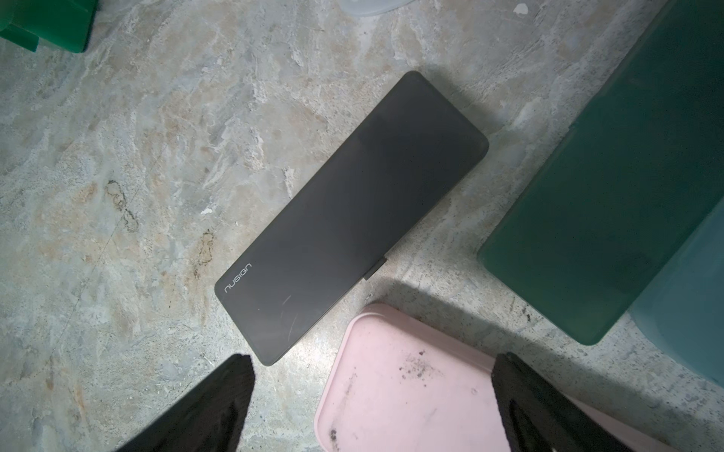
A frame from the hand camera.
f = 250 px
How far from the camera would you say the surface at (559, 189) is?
Depth: 13.9 cm.
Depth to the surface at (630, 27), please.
Estimated at 15.2 cm.
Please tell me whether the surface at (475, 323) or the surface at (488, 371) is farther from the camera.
It's the surface at (475, 323).
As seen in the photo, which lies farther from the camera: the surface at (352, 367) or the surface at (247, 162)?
It's the surface at (247, 162).
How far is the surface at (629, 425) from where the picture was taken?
Approximately 14.5 cm.
